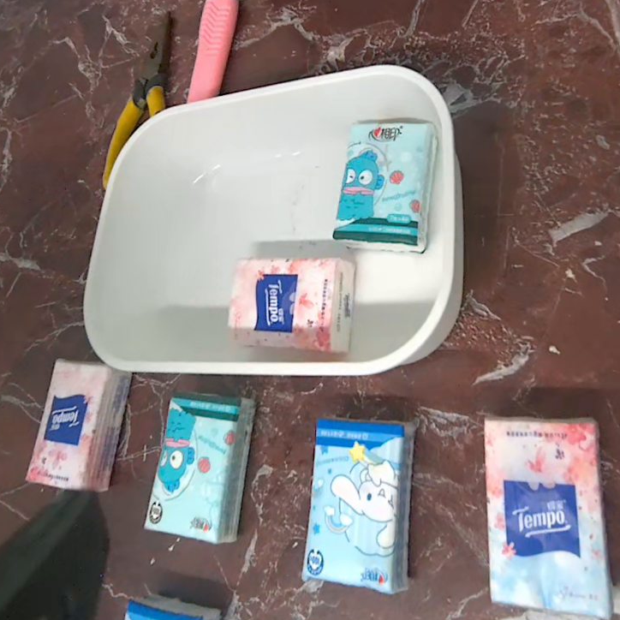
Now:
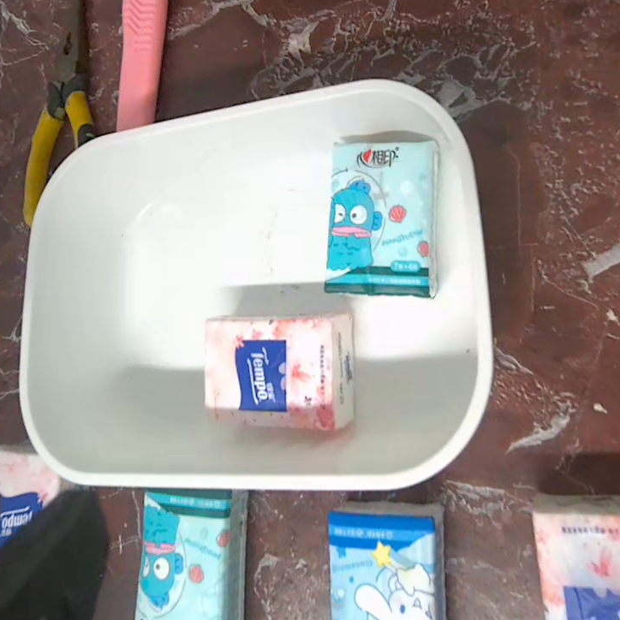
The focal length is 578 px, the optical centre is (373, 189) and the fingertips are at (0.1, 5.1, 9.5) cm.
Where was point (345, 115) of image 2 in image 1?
[362, 95]
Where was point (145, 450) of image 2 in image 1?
[176, 353]
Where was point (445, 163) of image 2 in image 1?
[438, 140]
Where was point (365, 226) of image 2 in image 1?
[369, 186]
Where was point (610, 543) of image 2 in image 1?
[545, 444]
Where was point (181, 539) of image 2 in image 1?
[195, 436]
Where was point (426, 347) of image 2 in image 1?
[411, 291]
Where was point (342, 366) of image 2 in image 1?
[342, 300]
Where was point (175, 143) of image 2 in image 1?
[227, 115]
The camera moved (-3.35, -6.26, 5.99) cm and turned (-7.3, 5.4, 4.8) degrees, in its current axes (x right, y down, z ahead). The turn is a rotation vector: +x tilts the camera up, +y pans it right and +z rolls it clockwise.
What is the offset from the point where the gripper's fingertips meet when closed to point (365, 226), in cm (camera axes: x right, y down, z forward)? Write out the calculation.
Match in image 1: (369, 186)
Lens distortion: small
Corrected for the turn = (369, 186) rotated by (7.3, -5.4, -4.8) degrees = (311, 114)
Disparity in y = 114 - 226 = -112 px
Pixels from centre = 114 - 189 = -75 px
Depth = (focal length * move down - pixels from centre * move ahead) / disparity = (578 * (-6.26) - (-75) * 5.99) / (-112) = (-3618.28 - (-449.25)) / (-112) = -3169.03 / (-112) = 28.3 cm
Right of the camera = (x - centre x) * depth / focal length = (365 - 373) * 28.3 / 578 = -0.4 cm
Down from the camera = (y - centre y) * depth / focal length = (226 - 189) * 28.3 / 578 = 1.8 cm
Offset = (right, down, depth) - fingertips = (-0.4, 1.8, 28.3) - (0.1, 5.1, 9.5) = (-0.5, -3.3, 18.8) cm
Between the fingers? no
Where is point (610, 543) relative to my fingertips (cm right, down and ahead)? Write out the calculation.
Match in image 1: (545, 444)
Lens distortion: small
Corrected for the turn = (545, 444) rotated by (7.3, -5.4, -4.8) degrees = (497, 344)
Disparity in y = 344 - 543 = -199 px
Pixels from centre = 344 - 189 = 155 px
Depth = (focal length * move down - pixels from centre * move ahead) / disparity = (578 * (-6.26) - 155 * 5.99) / (-199) = (-3618.28 - 928.45) / (-199) = -4546.73 / (-199) = 22.8 cm
Right of the camera ≈ 9.4 cm
Down from the camera ≈ 13.0 cm
Offset = (right, down, depth) - fingertips = (9.4, 13.0, 22.8) - (0.1, 5.1, 9.5) = (9.3, 7.9, 13.3) cm
Between the fingers? no
